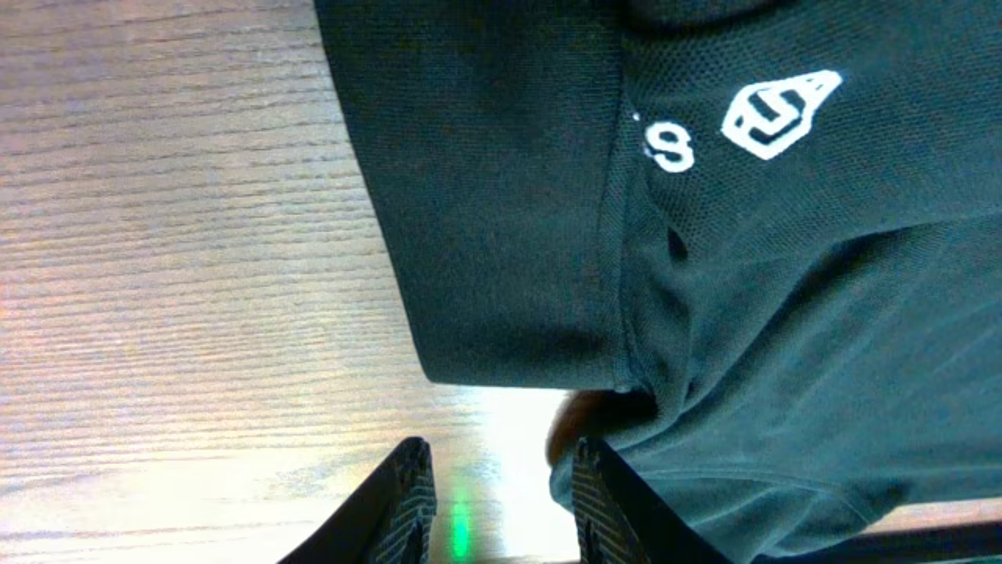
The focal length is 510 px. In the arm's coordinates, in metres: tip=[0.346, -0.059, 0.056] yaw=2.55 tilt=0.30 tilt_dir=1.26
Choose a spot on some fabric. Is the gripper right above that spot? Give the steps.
Fabric: pixel (631, 257)
Spot straight below the gripper: (483, 251)
Offset right in the image ~ 0.040 m
Offset up in the image ~ 0.001 m
Image right, in the arm's axes = (cos(yaw), sin(yaw)) = (cos(2.55), sin(2.55)) = (-0.830, 0.558)
Image up, in the arm's axes = (-sin(yaw), cos(yaw)) = (-0.558, -0.830)
Move = offset right * image right + offset up * image up = 0.040 * (-0.830, 0.558) + 0.001 * (-0.558, -0.830) = (-0.034, 0.021) m
New position = tip + move = (0.346, -0.059) + (-0.034, 0.021) = (0.312, -0.038) m
Length of the move = sqrt((-0.034)**2 + 0.021**2) = 0.040 m
Lined up (within 0.02 m)? 0.040 >= 0.02, so no
